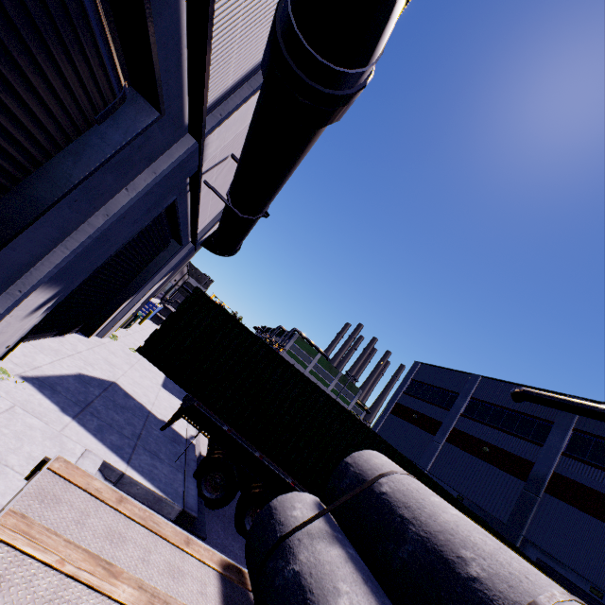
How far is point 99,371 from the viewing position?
8.30 metres

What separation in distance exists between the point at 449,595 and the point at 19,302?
542cm

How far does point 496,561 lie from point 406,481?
0.88 m

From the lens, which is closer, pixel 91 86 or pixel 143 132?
pixel 91 86

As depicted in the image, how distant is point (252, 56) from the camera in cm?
462

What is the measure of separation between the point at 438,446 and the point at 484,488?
4.97m

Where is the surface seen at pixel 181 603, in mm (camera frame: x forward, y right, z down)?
(1920, -771, 1911)

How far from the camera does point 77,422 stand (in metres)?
5.53

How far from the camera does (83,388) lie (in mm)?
6828

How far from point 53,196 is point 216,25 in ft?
8.61

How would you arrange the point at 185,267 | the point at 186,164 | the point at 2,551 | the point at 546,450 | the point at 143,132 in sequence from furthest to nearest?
the point at 185,267, the point at 546,450, the point at 186,164, the point at 143,132, the point at 2,551

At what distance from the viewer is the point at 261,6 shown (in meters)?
3.80

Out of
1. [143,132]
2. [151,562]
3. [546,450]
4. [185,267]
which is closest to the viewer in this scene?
[151,562]

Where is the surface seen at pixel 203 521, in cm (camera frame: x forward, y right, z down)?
(602, -197, 435)

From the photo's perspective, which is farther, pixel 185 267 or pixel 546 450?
pixel 185 267

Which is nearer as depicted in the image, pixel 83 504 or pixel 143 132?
pixel 83 504

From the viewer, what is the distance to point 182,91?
381 cm

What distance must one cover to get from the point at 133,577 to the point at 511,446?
91.4 feet

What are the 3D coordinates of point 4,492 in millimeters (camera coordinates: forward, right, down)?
(3371, -3324, 2112)

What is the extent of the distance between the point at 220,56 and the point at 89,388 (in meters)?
7.18

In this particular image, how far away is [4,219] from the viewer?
10.4ft

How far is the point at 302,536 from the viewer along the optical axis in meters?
2.39

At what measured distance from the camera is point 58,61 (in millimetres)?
2562
